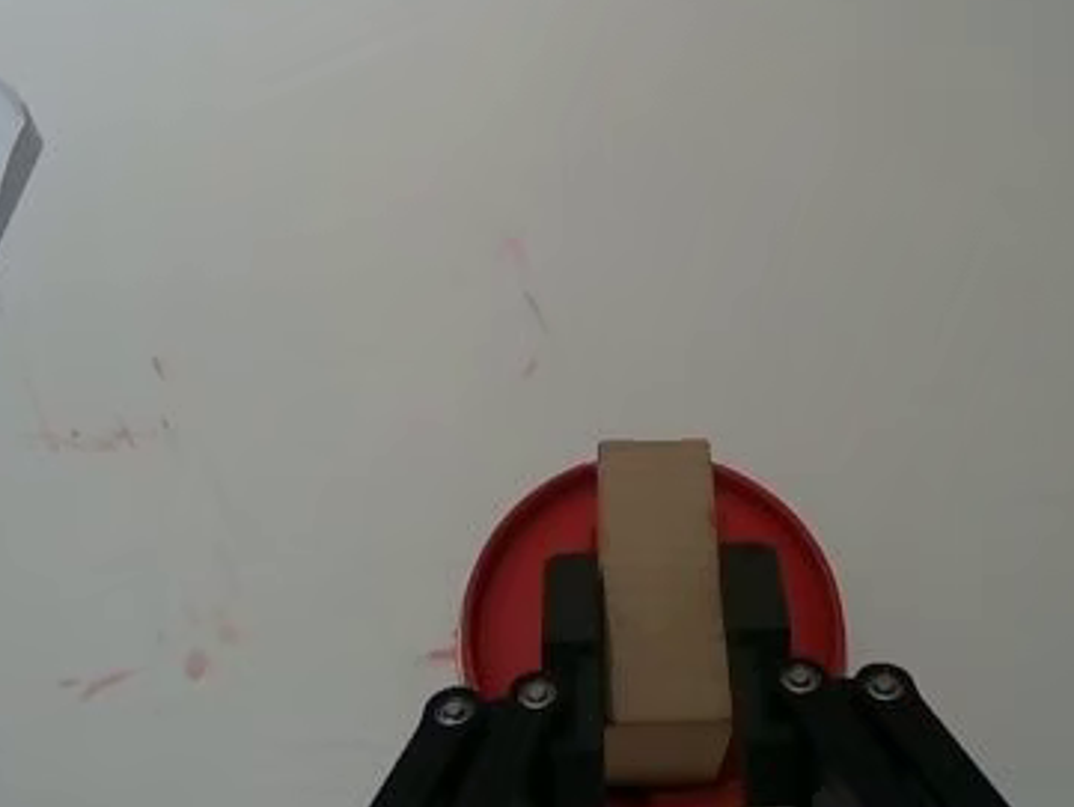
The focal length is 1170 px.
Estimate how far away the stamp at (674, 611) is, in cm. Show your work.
Real span ≈ 1.6 cm
Edges: (604, 615), (720, 610)
Span in pixels = √((720 - 604)² + (615 - 610)²) = 116 px
Depth = focal length × real span / span in pixels = 1170 × 1.6 / 116 = 16.1 cm
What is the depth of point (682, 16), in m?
0.309
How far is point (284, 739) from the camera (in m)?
0.204
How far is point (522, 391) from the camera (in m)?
0.245
